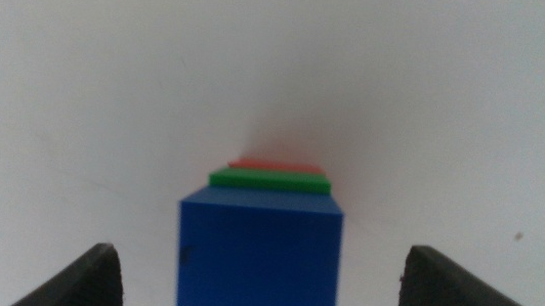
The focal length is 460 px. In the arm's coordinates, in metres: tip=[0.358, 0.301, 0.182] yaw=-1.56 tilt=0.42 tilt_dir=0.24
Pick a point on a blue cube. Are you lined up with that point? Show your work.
Blue cube: at (260, 235)
Spot straight below the gripper: (261, 264)
Gap right in the picture ≈ 0.000 m
Gap up in the picture ≈ 0.010 m
Picture right, in the arm's axes = (cos(yaw), sin(yaw)) = (cos(-1.56), sin(-1.56)) = (0.011, -1.000)
Picture up, in the arm's axes = (-sin(yaw), cos(yaw)) = (1.000, 0.011)
Move = gap right × picture right + gap up × picture up = 0.000 × (0.011, -1.000) + 0.010 × (1.000, 0.011) = (0.010, 0.000) m
Target = tip + move = (0.358, 0.301) + (0.010, 0.000) = (0.368, 0.301) m
Length of the move = √(0.010² + 0.000²) = 0.010 m
Lined up (within 0.02 m)? 0.010 < 0.02, so yes
